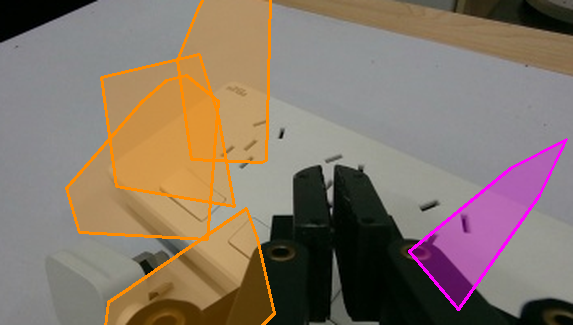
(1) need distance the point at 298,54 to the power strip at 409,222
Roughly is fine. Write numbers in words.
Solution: Eighteen centimetres.
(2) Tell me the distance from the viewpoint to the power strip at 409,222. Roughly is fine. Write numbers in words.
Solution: Thirteen centimetres.
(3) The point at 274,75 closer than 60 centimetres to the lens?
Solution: Yes.
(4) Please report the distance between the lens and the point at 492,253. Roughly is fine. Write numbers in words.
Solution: Eleven centimetres.
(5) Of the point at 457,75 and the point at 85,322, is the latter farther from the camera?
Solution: No.
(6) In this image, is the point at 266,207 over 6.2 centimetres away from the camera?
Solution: Yes.
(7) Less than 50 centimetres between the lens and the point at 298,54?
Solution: Yes.
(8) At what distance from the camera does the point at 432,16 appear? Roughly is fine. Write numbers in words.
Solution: Thirty-two centimetres.
